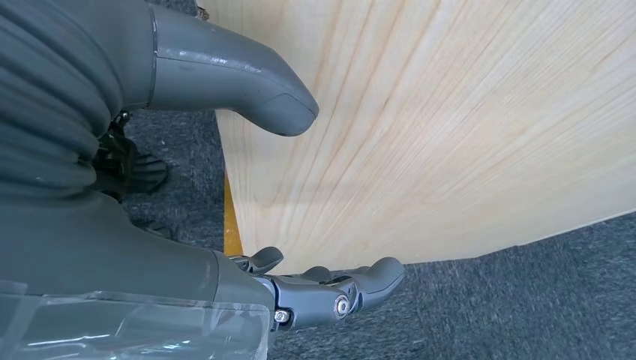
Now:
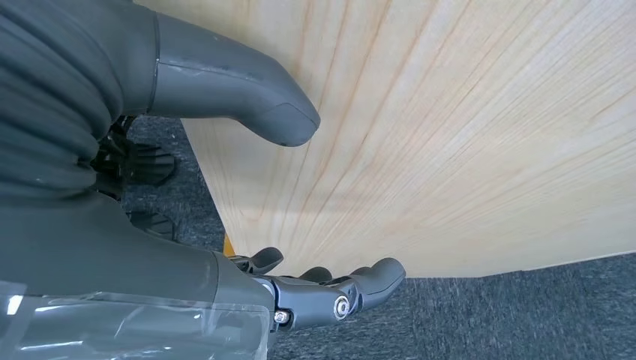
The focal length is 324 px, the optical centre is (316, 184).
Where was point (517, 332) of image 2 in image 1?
[516, 307]
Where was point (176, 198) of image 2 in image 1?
[171, 204]
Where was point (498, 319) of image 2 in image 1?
[497, 296]
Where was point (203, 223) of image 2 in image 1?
[201, 227]
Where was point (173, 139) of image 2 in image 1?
[163, 145]
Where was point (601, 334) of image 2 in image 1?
[594, 301]
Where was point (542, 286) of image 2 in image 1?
[536, 261]
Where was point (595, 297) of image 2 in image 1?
[586, 266]
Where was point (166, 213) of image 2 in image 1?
[163, 220]
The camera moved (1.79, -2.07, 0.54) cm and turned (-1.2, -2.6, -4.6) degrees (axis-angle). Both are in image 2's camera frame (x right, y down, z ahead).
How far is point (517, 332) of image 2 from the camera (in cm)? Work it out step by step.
In image 1: (516, 307)
Lens distortion: small
Corrected for the turn = (516, 307) rotated by (1.2, 2.6, 4.6) degrees = (524, 319)
Shift in y = 319 − 332 = -13 px
Pixels from centre = 319 − 184 = 135 px
Depth = (focal length × move down − pixels from centre × move ahead) ÷ shift = (324 × (-2.07) − 135 × 0.54) ÷ (-13) = (-670.68 − 72.9) ÷ (-13) = -743.58 ÷ (-13) = 57.2 cm
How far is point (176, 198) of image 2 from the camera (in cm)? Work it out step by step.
In image 1: (171, 204)
Lens distortion: small
Corrected for the turn = (171, 204) rotated by (1.2, 2.6, 4.6) degrees = (188, 186)
Shift in x = 188 − 176 = 12 px
Pixels from centre = 188 − 316 = -128 px
Depth = (focal length × move right − pixels from centre × move ahead) ÷ shift = (324 × 1.79 − (-128) × 0.54) ÷ 12 = (579.96 − (-69.12)) ÷ 12 = 649.08 ÷ 12 = 54.1 cm
